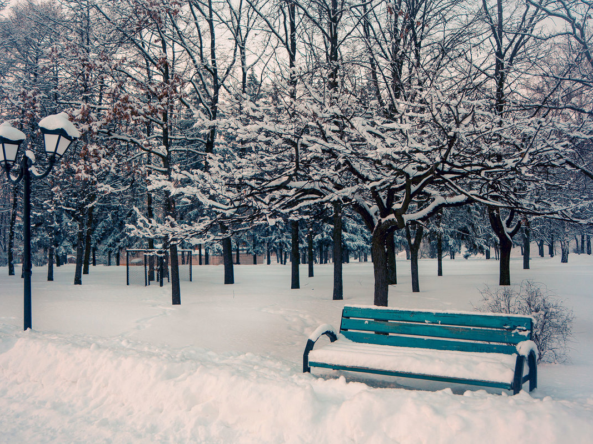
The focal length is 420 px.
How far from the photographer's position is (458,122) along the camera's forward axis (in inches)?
233

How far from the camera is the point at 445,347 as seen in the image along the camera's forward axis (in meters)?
5.26

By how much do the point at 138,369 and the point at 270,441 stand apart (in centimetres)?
200

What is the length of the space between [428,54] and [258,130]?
3.85 meters

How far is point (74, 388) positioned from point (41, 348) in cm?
137

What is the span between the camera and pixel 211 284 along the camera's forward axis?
19167 millimetres

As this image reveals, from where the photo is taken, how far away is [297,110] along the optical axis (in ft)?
23.7

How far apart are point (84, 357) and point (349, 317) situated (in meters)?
3.50

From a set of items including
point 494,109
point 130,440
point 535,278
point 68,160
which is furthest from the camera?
point 535,278

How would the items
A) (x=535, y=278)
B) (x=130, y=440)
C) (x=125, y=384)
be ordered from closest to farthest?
1. (x=130, y=440)
2. (x=125, y=384)
3. (x=535, y=278)

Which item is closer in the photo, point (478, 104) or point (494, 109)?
point (478, 104)

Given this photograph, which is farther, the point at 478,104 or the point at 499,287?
the point at 499,287

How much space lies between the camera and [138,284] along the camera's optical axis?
19.7 meters

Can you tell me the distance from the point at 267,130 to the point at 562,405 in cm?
559

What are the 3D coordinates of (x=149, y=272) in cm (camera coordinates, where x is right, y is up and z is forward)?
(-716, -245, 2024)

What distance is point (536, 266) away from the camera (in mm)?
32659

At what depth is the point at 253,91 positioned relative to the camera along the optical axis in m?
18.2

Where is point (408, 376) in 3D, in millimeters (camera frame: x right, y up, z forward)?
(1202, -1663, 4568)

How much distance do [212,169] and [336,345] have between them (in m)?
4.70

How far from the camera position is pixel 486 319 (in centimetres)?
500

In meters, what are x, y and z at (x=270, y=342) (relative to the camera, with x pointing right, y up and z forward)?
(-0.50, -2.31, 8.01)

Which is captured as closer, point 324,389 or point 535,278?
point 324,389

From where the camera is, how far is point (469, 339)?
16.7 feet
